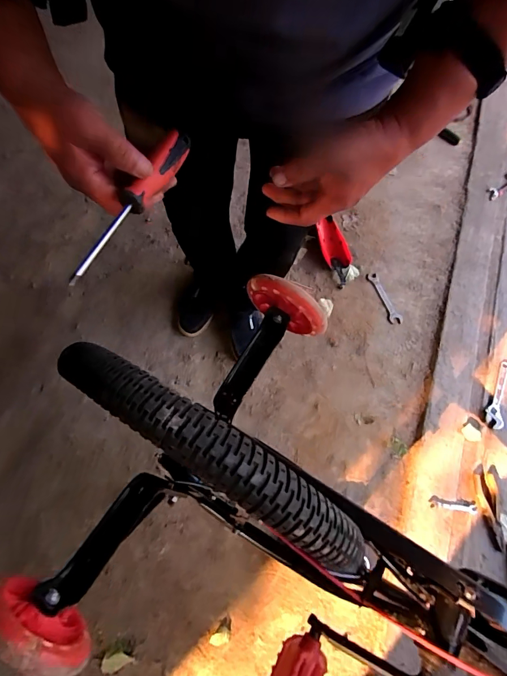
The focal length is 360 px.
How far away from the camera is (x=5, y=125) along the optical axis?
1.277 m

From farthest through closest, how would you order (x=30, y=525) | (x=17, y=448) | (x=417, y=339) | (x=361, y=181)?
(x=417, y=339) > (x=17, y=448) > (x=30, y=525) > (x=361, y=181)

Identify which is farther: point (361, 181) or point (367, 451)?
point (367, 451)

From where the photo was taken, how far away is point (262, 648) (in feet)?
2.891

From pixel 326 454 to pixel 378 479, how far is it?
0.463ft

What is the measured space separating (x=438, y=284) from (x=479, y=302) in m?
0.131

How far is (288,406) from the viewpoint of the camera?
1025 mm

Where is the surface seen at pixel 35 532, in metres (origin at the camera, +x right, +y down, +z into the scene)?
(-0.517, 0.454, 0.894)

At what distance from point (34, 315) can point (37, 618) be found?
3.206 feet

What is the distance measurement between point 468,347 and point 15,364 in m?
1.331

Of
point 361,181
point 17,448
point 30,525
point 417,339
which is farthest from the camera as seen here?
point 417,339

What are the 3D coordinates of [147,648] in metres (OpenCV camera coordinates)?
(-0.239, 0.687, 0.881)

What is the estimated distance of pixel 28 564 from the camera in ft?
2.834

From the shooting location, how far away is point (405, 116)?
0.306m

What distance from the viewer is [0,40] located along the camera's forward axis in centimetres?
26.0

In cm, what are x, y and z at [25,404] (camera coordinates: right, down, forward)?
(-64.1, 18.1, 102.6)

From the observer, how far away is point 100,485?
0.929 m

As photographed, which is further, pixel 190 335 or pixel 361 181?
pixel 190 335

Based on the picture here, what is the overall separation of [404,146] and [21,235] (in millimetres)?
1268

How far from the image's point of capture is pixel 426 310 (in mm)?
1153

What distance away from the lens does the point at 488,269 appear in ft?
3.876

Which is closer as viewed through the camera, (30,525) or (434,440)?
(30,525)

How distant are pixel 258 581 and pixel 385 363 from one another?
0.648m
